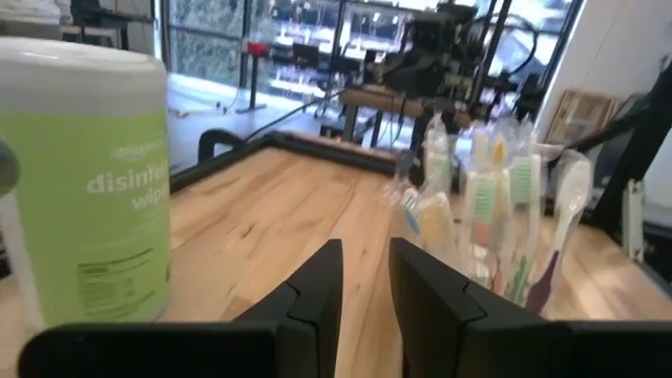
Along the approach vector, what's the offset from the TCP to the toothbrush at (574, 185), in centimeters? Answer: Roughly 8.6 centimeters ahead of the tips.
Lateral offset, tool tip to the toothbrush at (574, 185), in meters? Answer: From here, 0.125 meters right.
